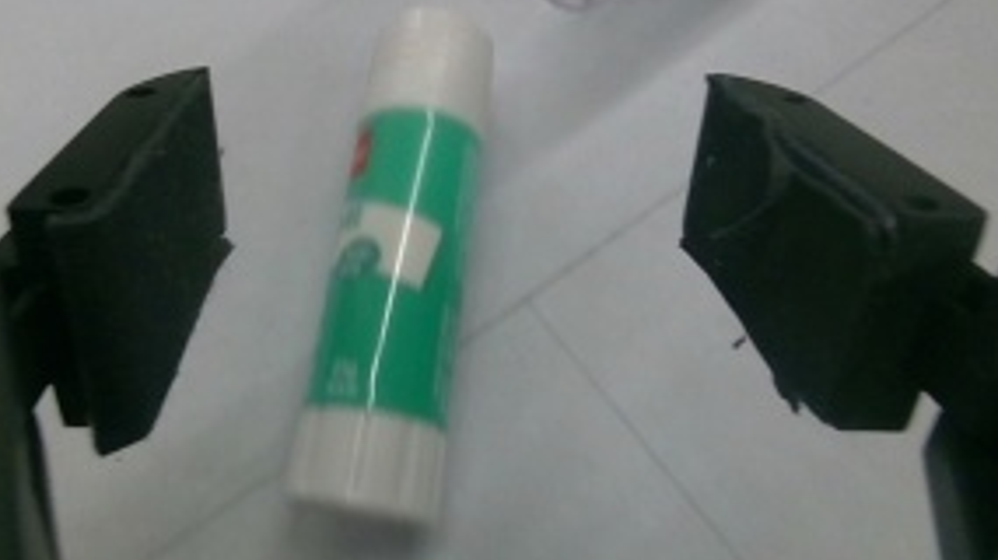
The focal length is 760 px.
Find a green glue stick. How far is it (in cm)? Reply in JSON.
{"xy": [372, 428], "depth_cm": 11.6}
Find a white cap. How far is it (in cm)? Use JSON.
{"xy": [435, 50], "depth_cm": 14.8}
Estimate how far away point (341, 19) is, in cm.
18.6
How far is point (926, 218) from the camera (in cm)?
7.3
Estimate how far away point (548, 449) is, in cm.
13.8
